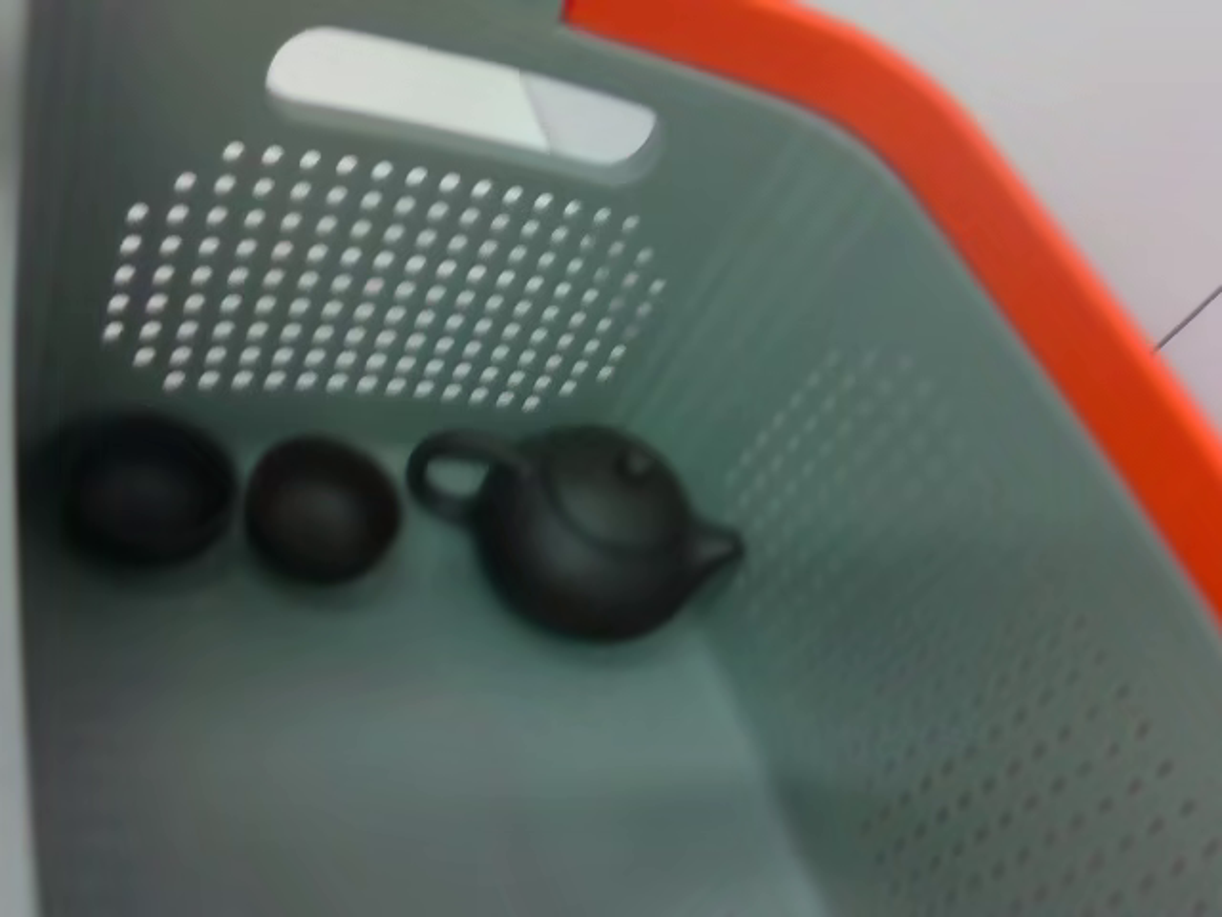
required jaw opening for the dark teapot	8.5 centimeters.
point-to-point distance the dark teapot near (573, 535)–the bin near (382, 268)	10.3 centimeters.
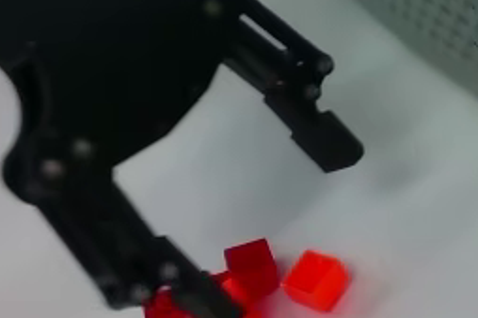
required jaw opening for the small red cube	2.0 centimeters.
